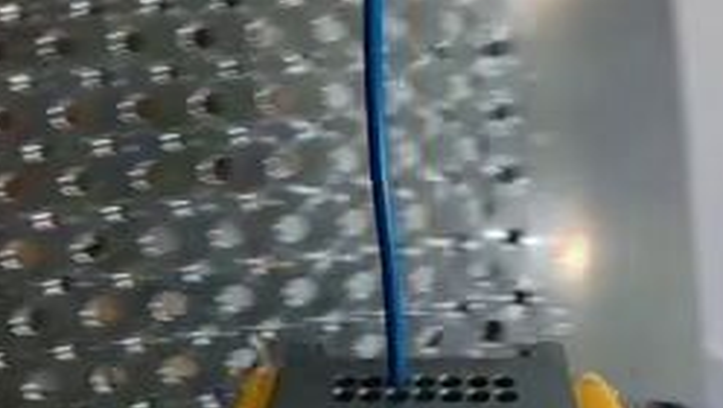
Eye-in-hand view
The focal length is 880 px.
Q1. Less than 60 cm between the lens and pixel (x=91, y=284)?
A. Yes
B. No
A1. A.

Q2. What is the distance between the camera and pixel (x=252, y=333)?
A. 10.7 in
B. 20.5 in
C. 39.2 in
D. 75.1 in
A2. A.

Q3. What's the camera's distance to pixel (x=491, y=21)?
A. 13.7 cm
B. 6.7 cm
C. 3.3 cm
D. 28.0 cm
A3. D.

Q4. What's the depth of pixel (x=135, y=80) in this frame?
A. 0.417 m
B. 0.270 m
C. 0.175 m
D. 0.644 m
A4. B.

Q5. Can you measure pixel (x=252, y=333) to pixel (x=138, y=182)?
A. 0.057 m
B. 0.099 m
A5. A.

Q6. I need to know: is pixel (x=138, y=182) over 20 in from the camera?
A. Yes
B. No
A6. B.

